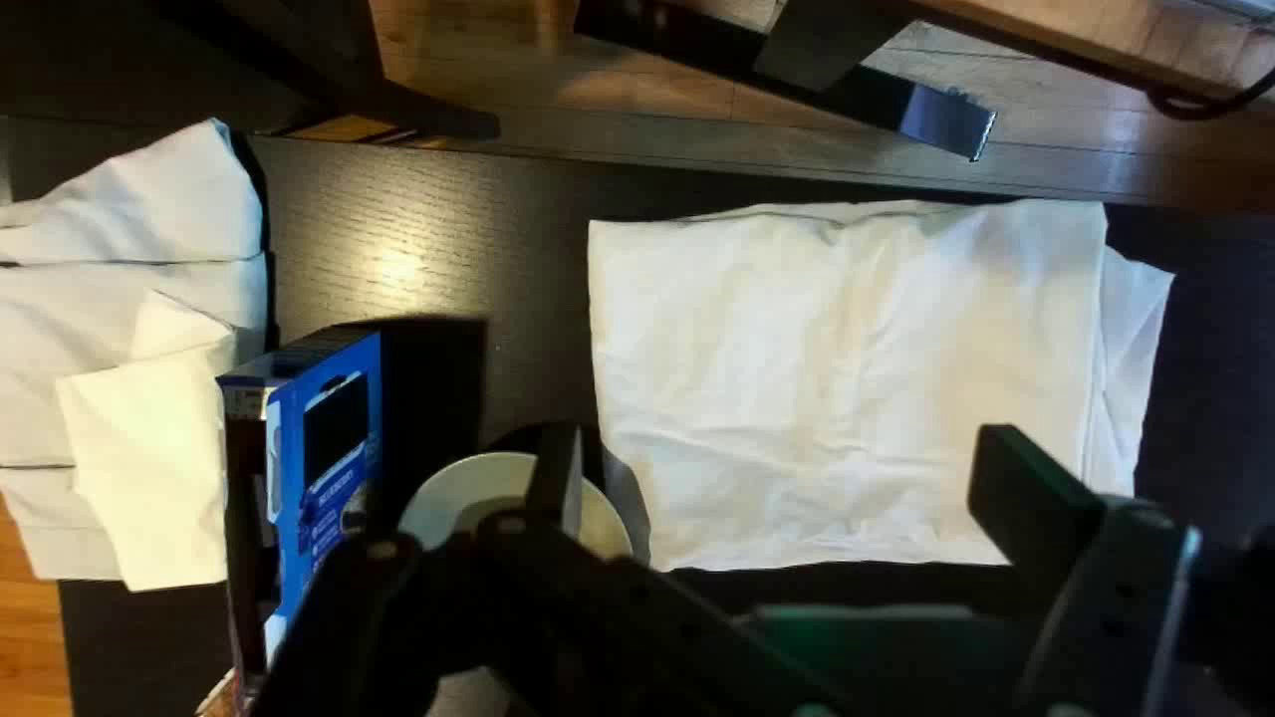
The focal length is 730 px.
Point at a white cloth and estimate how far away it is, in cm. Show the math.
Position in the image: (846, 389)
Edges: (596, 390), (1151, 378)
Apparent size = √((1151 − 596)² + (390 − 378)²) = 555 px
True size ≈ 37.1 cm
Distance from the camera = focal length × true size ÷ apparent size = 730 × 37.1 ÷ 555 = 48.8 cm
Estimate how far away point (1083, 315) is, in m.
0.465
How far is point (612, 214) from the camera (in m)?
0.490
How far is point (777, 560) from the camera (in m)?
0.522
